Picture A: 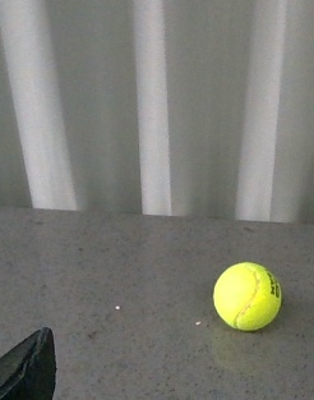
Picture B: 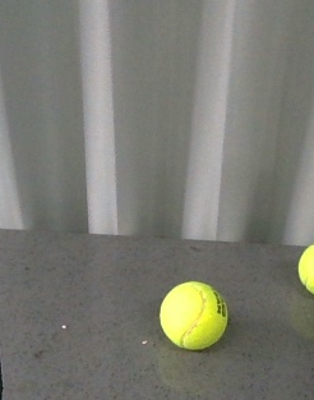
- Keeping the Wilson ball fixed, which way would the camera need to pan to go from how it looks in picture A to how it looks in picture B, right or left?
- right
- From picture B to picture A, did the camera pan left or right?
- left
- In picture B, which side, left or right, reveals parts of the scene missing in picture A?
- right
